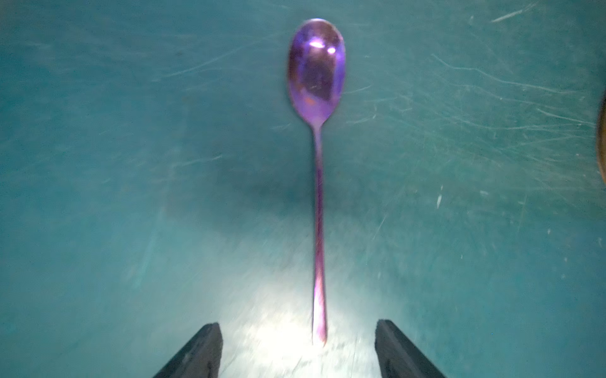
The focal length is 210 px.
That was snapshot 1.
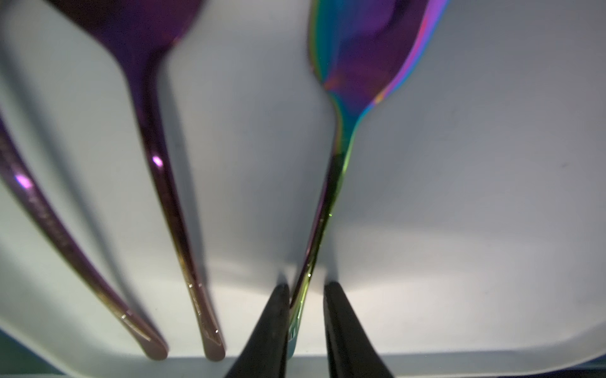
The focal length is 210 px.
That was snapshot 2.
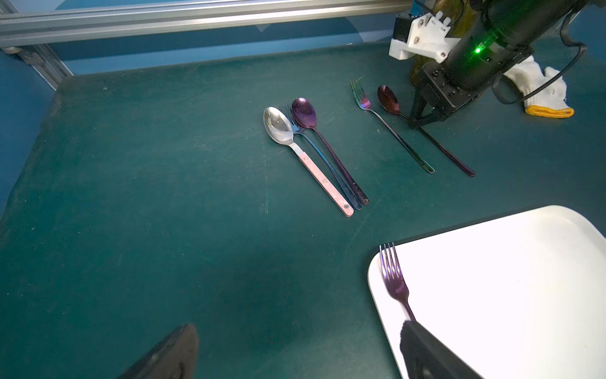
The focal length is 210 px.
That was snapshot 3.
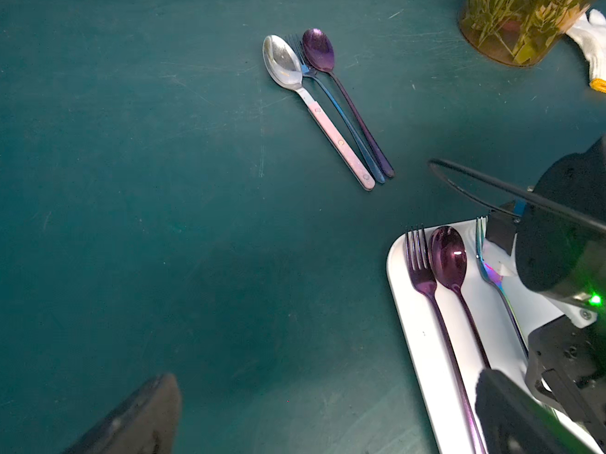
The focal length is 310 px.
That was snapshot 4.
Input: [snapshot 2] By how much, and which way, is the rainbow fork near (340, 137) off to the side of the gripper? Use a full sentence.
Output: The side offset from the fingertips to the rainbow fork near (340, 137) works out to 0.5 cm to the right.
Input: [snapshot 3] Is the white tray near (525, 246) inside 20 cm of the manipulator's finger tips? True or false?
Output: False.
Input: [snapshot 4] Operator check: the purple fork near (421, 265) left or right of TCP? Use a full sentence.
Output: With the gripper as reference, the purple fork near (421, 265) sits to the right.
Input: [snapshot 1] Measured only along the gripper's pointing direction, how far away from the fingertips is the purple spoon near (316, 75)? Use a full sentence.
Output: The forward distance from the fingertips along the gripper's axis to the purple spoon near (316, 75) is 10.8 cm.
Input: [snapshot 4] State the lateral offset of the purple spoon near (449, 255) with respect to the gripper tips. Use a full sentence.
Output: The lateral offset of the purple spoon near (449, 255) from the gripper fingertips is 10.9 cm to the right.
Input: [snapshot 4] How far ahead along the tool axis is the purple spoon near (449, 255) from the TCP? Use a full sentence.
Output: Along the gripper's pointing direction, the purple spoon near (449, 255) lies ahead of the fingertips by 16.4 cm.
